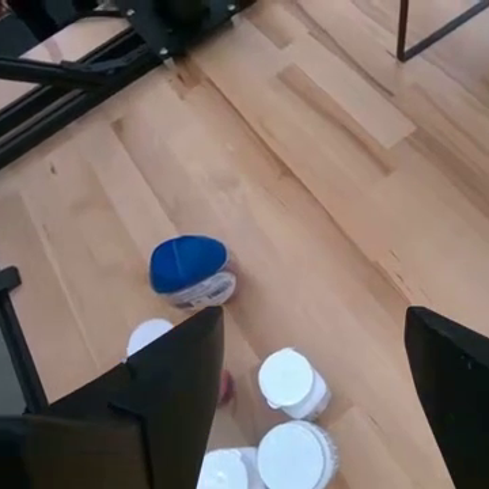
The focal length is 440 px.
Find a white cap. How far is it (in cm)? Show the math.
Position in the image: (285, 378)
Edges: (266, 359), (304, 397)
Size in pixels = sqrt((304 - 266)**2 + (397 - 359)**2) = 54 px
Real size ~ 3.7 cm
Depth = focal length * real size / size in pixels = 440 * 3.7 / 54 = 30.1 cm
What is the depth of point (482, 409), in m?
0.075
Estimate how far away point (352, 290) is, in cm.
41.8
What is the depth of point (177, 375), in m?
0.071
